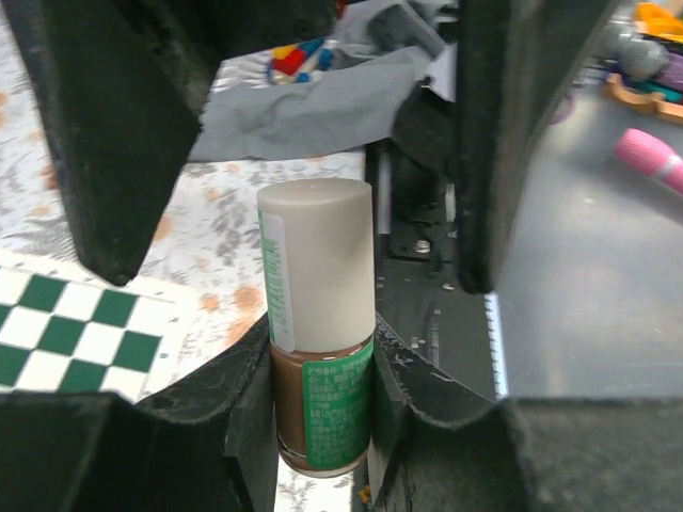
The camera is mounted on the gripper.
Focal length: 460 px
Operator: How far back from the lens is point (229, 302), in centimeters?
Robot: 46.7 cm.
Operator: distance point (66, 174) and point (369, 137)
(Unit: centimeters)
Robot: 51.4 cm.
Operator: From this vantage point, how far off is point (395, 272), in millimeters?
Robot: 504 mm.
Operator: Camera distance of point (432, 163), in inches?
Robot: 17.9 in.
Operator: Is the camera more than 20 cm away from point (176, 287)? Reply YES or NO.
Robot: YES.
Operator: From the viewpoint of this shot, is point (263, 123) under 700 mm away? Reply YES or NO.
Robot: YES.
